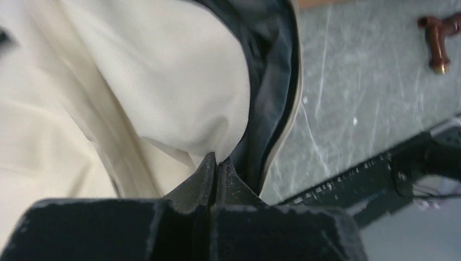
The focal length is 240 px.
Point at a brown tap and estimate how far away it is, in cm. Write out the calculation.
Pixel: (441, 28)
Edges: (439, 19), (445, 72)
Span in pixels = √((445 − 439)² + (72 − 19)²) = 53 px
Real span ≈ 9.2 cm
Depth = focal length × real span ÷ span in pixels = 240 × 9.2 ÷ 53 = 41.7 cm
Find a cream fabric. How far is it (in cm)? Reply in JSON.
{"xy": [138, 59], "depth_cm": 15.9}
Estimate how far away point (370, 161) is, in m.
0.41
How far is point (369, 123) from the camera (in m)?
0.40
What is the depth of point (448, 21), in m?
0.40
